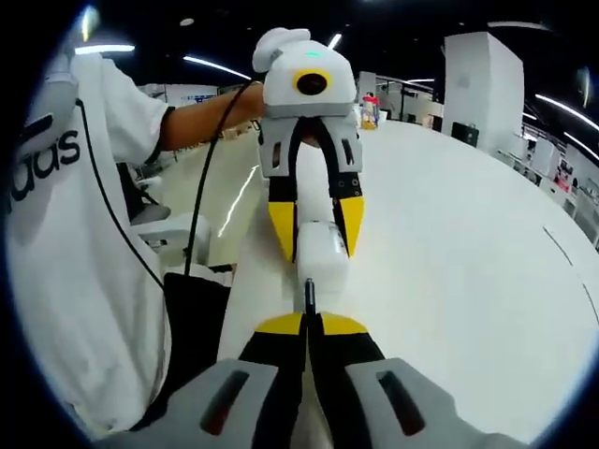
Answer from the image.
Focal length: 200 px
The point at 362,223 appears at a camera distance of 22 cm.
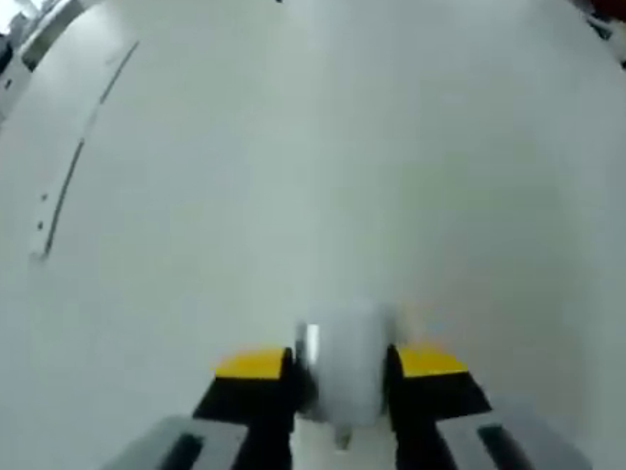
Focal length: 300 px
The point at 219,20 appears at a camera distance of 26 cm.
